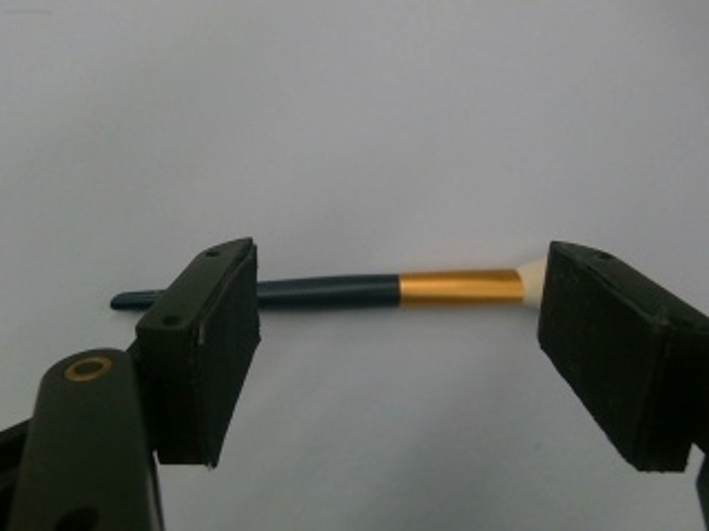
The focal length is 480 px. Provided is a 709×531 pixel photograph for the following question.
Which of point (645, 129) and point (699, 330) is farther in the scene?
point (645, 129)

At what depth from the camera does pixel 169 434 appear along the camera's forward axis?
2.89 inches

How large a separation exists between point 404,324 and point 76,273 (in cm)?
12.7

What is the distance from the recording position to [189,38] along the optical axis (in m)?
0.21

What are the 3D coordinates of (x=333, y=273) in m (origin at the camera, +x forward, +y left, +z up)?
(0.186, 0.008, -0.003)

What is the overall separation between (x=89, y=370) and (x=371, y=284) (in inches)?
4.62

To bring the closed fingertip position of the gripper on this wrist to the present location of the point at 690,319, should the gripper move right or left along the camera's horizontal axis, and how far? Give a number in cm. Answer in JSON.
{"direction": "right", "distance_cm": 4.1}

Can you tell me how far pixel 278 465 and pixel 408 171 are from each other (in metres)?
0.12

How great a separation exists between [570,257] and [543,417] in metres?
0.10

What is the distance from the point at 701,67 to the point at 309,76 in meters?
0.18

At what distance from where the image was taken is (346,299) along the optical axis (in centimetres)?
17.7

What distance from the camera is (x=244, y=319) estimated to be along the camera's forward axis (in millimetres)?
95

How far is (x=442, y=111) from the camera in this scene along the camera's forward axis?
0.20m

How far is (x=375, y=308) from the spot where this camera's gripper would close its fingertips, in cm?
7.2

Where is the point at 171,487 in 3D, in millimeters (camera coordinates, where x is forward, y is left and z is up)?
(166, 64, -78)

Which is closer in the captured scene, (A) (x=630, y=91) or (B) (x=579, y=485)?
(B) (x=579, y=485)

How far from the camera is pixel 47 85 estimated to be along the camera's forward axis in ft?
0.65

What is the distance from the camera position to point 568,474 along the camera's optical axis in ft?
0.57

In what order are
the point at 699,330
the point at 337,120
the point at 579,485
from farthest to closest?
the point at 337,120
the point at 579,485
the point at 699,330

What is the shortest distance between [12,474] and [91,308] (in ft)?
0.42

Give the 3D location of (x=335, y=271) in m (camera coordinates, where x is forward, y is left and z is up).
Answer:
(0.186, 0.007, -0.002)

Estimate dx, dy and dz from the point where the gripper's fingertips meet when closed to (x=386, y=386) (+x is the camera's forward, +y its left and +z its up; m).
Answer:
(0.065, -0.002, -0.038)

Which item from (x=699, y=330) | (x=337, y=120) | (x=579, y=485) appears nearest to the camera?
(x=699, y=330)

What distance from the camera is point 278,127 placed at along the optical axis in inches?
7.85

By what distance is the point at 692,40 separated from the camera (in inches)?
8.67

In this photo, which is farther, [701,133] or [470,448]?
[701,133]

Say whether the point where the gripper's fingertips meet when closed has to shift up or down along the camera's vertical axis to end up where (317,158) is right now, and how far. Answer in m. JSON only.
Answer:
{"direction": "up", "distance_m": 0.051}
